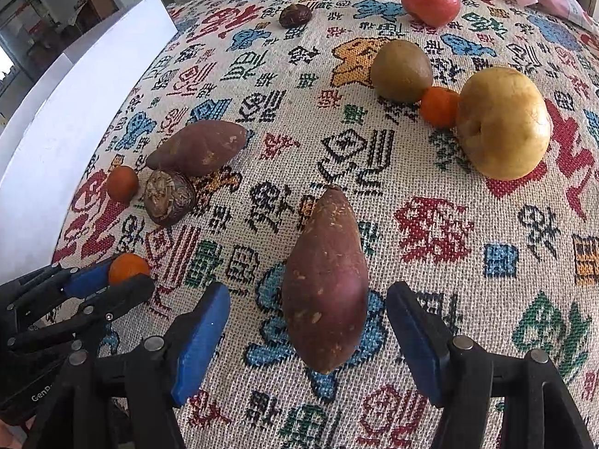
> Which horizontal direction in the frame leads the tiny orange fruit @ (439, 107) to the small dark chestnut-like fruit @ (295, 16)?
left
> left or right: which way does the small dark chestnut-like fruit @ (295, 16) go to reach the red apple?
right
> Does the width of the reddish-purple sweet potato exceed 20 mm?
yes
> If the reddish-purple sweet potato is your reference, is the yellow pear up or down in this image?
up
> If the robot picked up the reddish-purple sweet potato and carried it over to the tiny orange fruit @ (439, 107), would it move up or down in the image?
up
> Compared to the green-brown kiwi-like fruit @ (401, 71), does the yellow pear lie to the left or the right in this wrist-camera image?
right
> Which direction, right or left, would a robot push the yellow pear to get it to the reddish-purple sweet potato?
left
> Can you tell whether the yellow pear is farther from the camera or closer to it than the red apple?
closer
